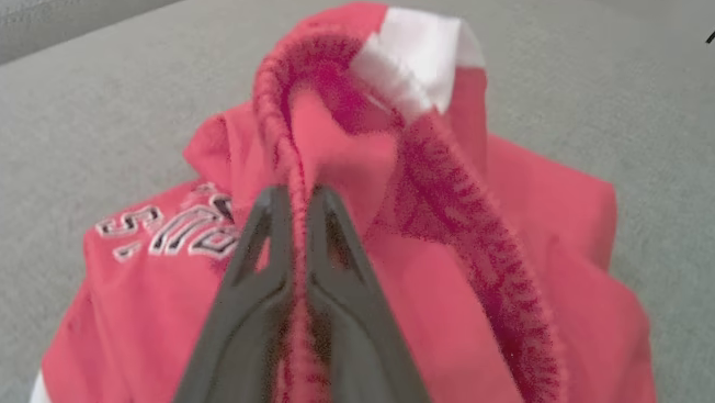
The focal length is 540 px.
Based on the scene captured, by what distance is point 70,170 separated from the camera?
0.211 metres

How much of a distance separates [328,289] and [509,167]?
0.135 meters

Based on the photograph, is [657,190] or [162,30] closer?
[657,190]

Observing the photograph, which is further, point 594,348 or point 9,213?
point 9,213

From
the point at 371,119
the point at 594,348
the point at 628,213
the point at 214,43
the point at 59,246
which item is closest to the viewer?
the point at 371,119

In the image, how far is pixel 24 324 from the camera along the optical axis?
160 millimetres

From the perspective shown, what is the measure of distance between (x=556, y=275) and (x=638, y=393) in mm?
40

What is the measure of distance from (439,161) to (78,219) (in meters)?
0.142

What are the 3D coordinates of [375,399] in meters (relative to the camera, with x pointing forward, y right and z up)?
(0.066, 0.002, -0.023)

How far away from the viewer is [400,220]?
0.422 feet

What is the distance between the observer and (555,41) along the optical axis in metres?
0.389

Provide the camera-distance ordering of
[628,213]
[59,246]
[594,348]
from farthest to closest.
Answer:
[628,213], [59,246], [594,348]

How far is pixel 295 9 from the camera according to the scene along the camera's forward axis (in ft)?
1.180

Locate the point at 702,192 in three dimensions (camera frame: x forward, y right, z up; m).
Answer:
(0.286, 0.172, 0.005)

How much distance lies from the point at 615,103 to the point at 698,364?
0.172m

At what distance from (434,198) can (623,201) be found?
175mm

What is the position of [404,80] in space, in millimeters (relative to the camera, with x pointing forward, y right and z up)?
(120, 10, 27)

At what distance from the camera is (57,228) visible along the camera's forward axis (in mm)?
189

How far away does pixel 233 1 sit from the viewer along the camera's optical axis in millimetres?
367

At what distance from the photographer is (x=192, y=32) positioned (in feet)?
1.052

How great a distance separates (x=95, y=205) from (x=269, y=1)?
0.741 feet

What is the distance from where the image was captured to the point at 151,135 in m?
0.236

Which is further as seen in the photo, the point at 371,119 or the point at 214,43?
the point at 214,43
